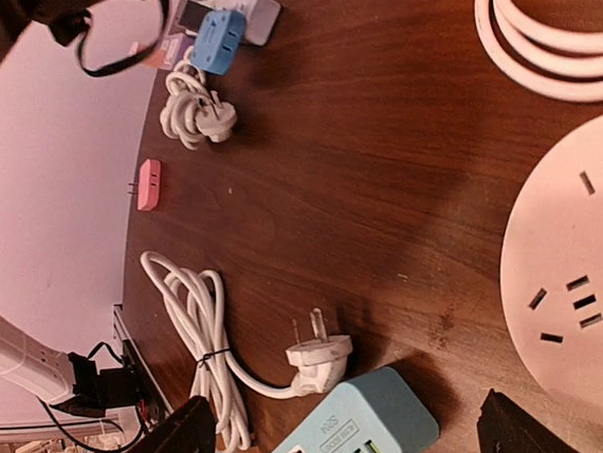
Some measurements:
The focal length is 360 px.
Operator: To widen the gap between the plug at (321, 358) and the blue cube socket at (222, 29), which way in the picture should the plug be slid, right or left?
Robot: right
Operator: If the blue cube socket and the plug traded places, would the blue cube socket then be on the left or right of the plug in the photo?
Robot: right
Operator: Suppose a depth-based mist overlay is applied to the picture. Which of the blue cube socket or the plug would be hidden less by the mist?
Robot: the plug
